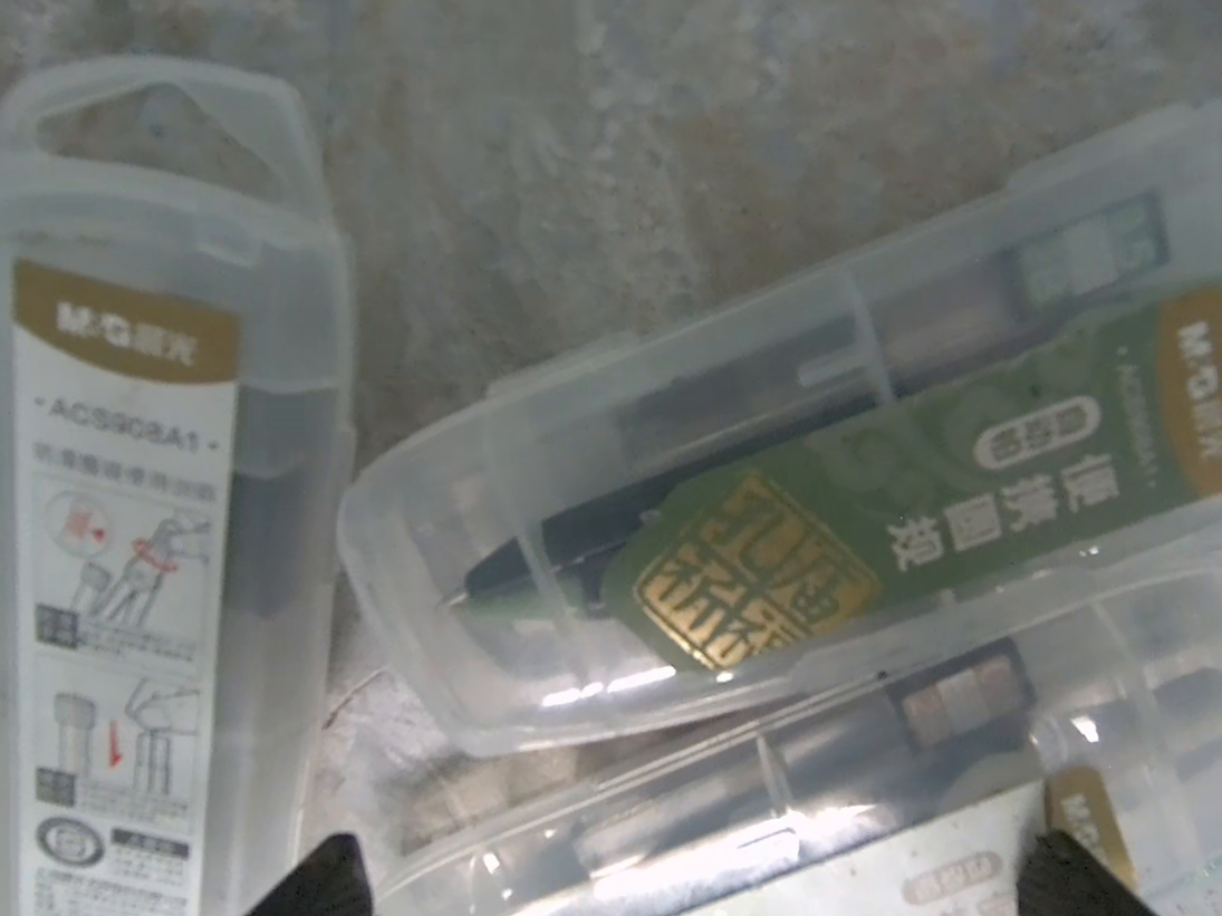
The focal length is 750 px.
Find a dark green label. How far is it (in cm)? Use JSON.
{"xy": [1097, 433], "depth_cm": 8.2}
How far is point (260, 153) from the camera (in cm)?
9.3
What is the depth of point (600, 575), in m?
0.092
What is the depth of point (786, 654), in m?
0.093
